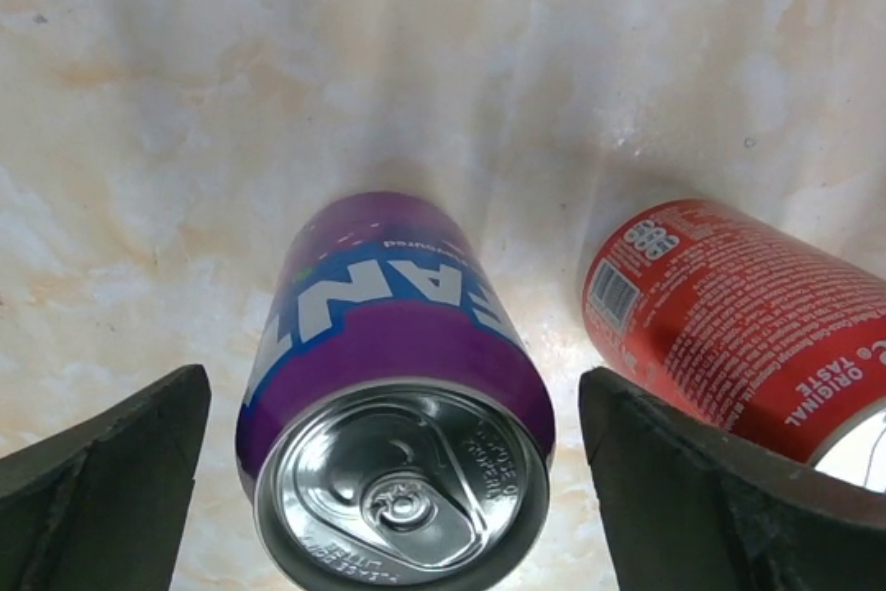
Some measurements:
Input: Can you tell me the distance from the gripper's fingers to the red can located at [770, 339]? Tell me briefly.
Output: 8.1 centimeters away.
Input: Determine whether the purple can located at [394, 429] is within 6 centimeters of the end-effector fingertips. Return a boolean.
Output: True
